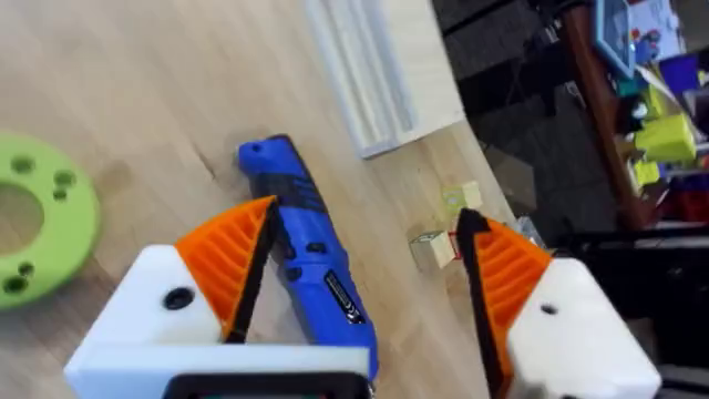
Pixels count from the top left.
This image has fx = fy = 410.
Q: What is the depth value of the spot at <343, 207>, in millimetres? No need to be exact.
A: 366 mm.
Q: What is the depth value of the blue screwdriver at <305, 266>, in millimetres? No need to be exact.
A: 291 mm.
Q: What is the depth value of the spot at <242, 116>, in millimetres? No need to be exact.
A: 315 mm.
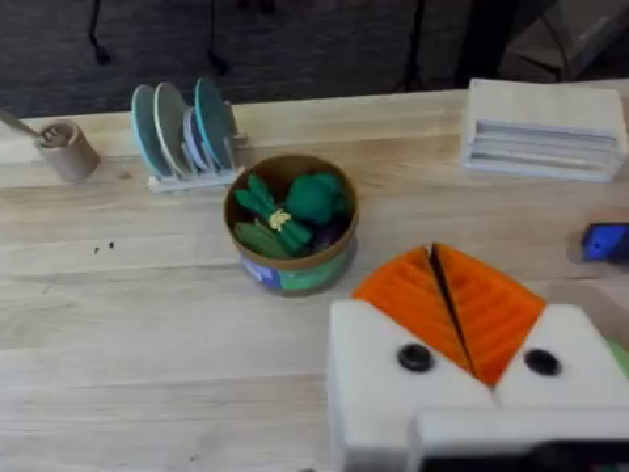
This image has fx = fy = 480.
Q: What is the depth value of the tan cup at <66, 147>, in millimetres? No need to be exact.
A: 608 mm.
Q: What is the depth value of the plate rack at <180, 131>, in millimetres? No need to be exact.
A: 588 mm.
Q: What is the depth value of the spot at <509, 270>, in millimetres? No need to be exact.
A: 543 mm.
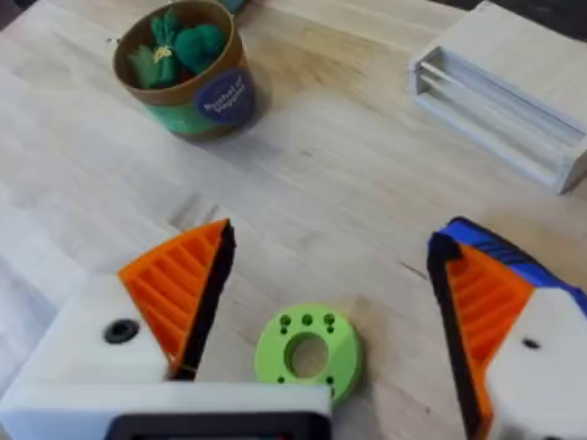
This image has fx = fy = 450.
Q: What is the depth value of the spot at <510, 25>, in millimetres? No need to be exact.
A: 422 mm.
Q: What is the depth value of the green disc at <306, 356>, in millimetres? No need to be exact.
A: 382 mm.
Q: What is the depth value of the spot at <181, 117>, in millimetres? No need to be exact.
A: 478 mm.
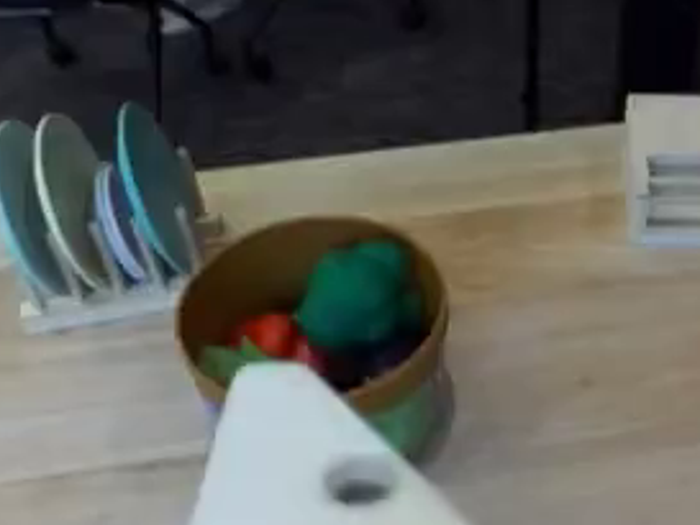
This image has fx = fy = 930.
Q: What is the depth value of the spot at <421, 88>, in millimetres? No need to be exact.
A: 2429 mm.
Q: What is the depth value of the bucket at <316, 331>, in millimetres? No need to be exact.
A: 504 mm.
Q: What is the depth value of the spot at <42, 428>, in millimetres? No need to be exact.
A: 580 mm.
